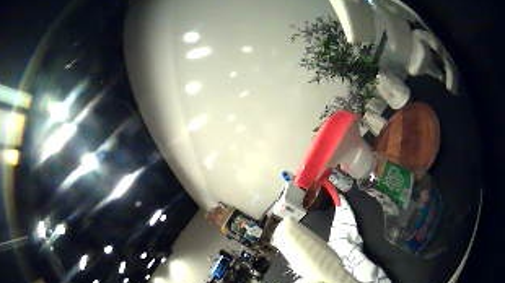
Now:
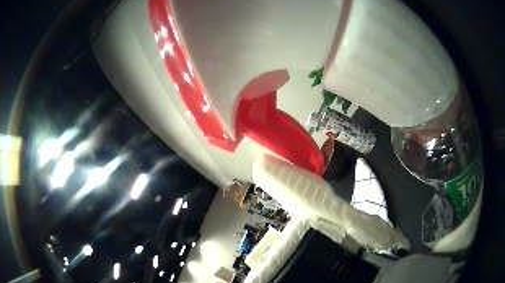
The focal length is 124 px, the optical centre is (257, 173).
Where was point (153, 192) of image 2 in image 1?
[135, 196]
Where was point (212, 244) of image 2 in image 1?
[183, 264]
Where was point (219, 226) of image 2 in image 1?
[193, 247]
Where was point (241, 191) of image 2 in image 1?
[225, 215]
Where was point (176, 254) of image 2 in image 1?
[144, 266]
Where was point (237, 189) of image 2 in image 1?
[221, 212]
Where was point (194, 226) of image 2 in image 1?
[167, 241]
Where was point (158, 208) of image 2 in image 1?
[136, 214]
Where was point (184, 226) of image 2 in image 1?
[158, 239]
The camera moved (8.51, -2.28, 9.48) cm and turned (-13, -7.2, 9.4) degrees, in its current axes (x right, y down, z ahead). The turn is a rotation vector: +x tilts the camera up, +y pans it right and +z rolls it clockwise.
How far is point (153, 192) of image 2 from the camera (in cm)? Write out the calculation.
Same point in image 1: (135, 196)
Lens distortion: too large to triangulate
Depth by eye ≈ 297.8 cm
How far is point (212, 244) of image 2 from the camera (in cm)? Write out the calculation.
Same point in image 1: (183, 264)
Lens distortion: too large to triangulate
Depth by eye ≈ 519.8 cm
